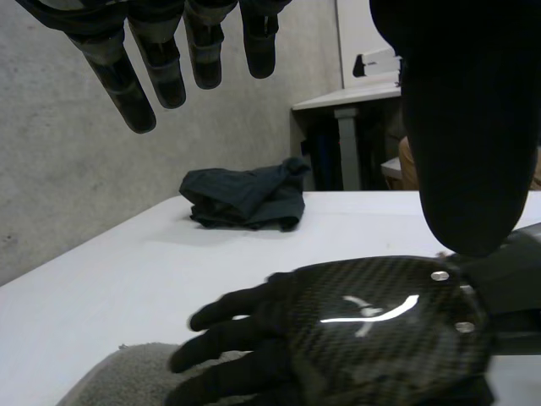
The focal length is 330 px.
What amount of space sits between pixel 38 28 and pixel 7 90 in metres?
0.151

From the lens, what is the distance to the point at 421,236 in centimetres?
50.7

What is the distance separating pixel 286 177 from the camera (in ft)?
2.264

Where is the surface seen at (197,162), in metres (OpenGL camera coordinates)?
(-0.246, 0.143, -1.105)

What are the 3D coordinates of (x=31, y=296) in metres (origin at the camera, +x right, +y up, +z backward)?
(-0.396, -0.150, -0.544)

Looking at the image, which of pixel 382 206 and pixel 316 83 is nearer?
pixel 382 206

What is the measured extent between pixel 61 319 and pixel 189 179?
355mm

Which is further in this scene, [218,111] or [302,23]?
[302,23]

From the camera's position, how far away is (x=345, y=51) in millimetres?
2415

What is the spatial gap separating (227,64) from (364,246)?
3.275 ft

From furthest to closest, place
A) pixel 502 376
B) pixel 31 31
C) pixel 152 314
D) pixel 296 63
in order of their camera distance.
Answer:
pixel 296 63
pixel 31 31
pixel 152 314
pixel 502 376

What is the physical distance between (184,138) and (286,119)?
80.3 cm

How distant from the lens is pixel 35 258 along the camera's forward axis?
0.662m

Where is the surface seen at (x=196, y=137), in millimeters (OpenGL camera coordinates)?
(-248, 227, -1098)

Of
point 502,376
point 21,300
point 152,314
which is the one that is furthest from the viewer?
point 21,300

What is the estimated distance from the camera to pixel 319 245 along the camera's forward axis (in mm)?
536

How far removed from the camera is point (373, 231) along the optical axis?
0.549 metres

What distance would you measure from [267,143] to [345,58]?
1.309 m

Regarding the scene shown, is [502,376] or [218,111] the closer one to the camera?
[502,376]

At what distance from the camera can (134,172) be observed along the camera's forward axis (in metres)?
0.877

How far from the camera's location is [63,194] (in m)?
0.710

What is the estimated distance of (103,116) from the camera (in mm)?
793

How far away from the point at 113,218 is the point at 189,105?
0.451 metres
